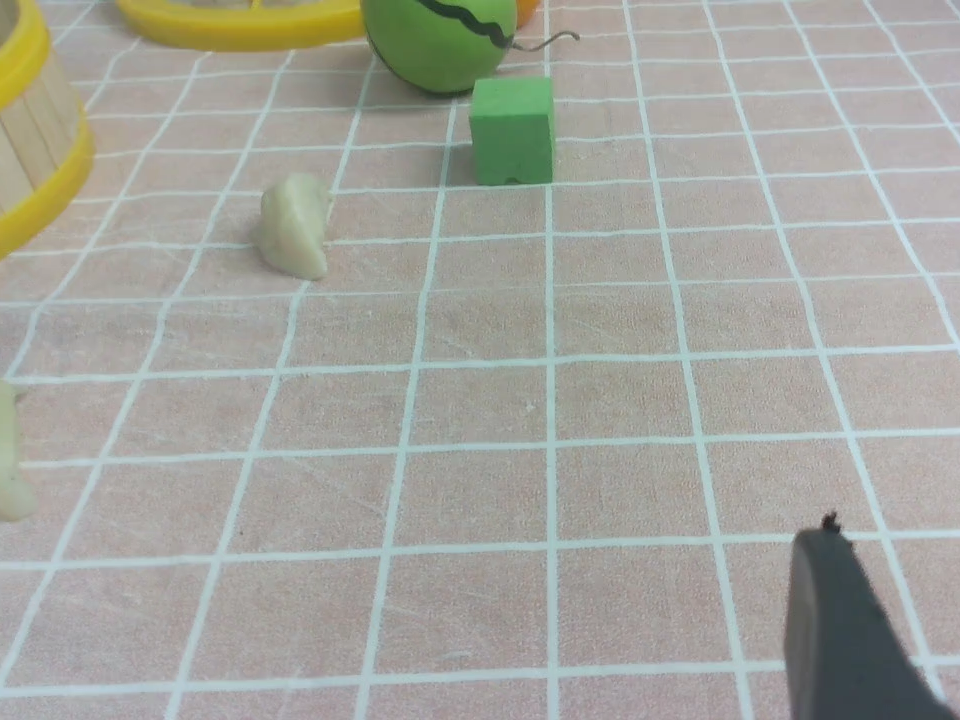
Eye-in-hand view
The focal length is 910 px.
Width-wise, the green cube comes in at 36 mm.
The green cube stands 35 mm high.
